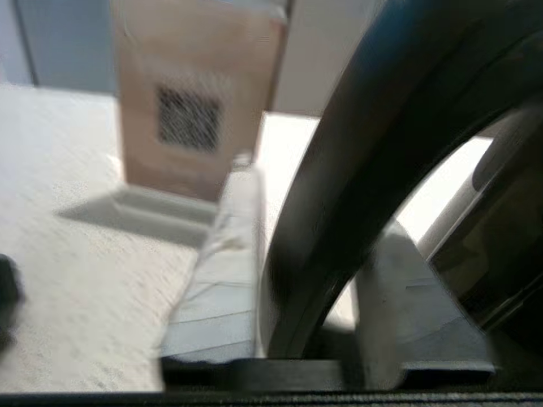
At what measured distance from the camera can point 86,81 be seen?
1.42 meters

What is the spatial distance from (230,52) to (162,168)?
105 millimetres

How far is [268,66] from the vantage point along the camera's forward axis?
22.4 centimetres

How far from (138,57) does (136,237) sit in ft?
0.41

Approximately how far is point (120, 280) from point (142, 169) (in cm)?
8.8

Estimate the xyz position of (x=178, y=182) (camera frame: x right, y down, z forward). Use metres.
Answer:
(-0.073, -0.016, 0.286)

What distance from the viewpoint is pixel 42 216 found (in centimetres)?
26.5

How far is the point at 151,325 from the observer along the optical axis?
0.22 metres

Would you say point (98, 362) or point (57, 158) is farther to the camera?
point (57, 158)

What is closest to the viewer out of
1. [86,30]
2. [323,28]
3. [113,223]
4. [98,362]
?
[98,362]

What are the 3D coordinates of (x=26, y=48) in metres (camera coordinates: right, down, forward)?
(-0.888, -0.563, 1.305)

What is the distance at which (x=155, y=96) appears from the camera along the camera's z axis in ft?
0.79

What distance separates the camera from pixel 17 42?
1290 mm

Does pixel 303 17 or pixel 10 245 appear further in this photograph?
pixel 303 17

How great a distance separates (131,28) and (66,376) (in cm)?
20.4

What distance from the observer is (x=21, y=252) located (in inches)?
9.47

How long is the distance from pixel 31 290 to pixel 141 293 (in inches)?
2.58

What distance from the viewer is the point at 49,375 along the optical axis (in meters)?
0.19

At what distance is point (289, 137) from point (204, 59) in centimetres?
19.8

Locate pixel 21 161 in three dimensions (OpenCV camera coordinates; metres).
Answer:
(-0.209, -0.035, 0.300)

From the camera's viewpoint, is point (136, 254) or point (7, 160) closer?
point (136, 254)

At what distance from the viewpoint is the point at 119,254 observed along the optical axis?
10.05 inches

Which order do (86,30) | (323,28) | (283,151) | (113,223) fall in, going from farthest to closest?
(323,28), (86,30), (283,151), (113,223)
